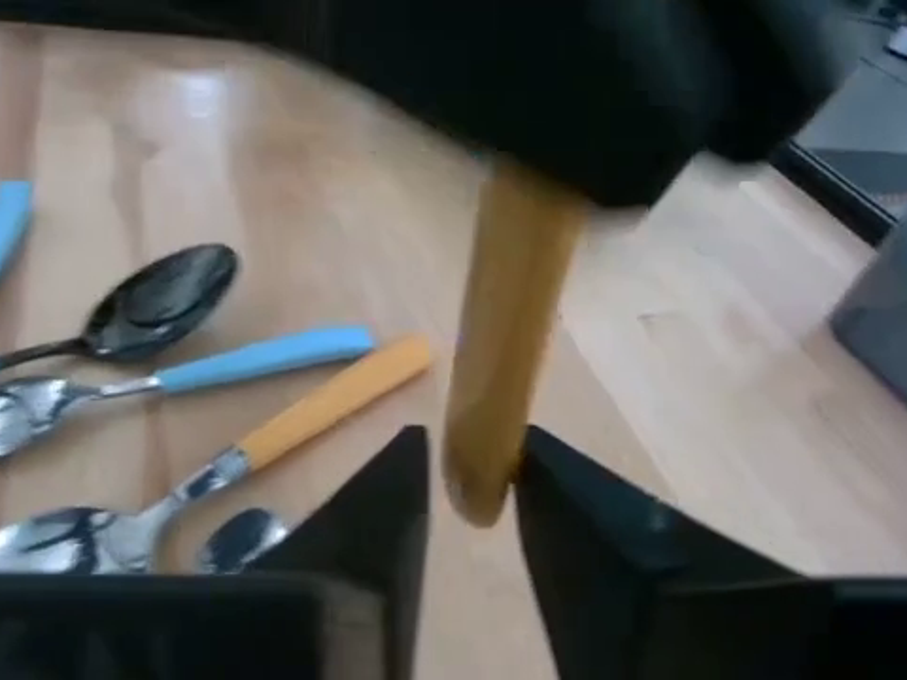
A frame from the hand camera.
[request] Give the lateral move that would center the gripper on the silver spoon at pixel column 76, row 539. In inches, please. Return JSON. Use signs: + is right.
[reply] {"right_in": -4.1}
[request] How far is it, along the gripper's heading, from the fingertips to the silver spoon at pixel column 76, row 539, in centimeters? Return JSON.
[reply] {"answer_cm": 4.3}
